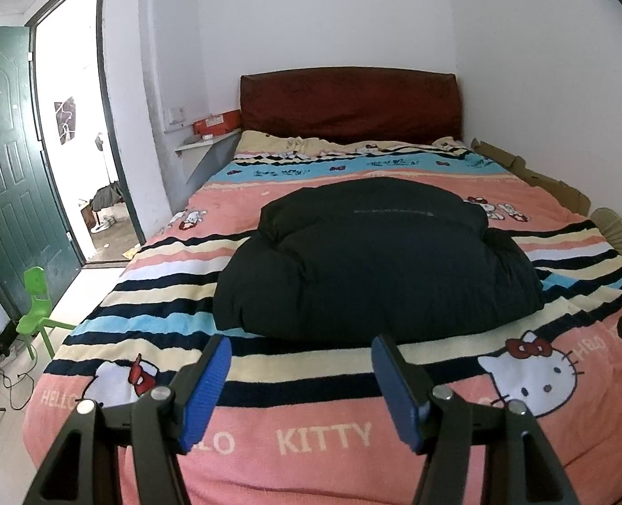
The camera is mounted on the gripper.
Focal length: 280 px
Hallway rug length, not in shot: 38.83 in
1. Distance of the bed at 323,439 from the lens? Report lengths in centimeters.
22.7 centimeters
2. Between the black padded jacket at 377,269 and pixel 415,75, what's the distance? Report lengths in centimeters.
173.3 centimeters
3. What's the spatial distance between pixel 453,69 and the bed at 323,439? Report lengths in centimeters.
216.5 centimeters
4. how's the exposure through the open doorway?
Very bright, washed out
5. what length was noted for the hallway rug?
38.83 in
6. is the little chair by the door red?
No, the little chair by the door is green.
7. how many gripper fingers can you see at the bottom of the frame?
There are two gripper fingers.
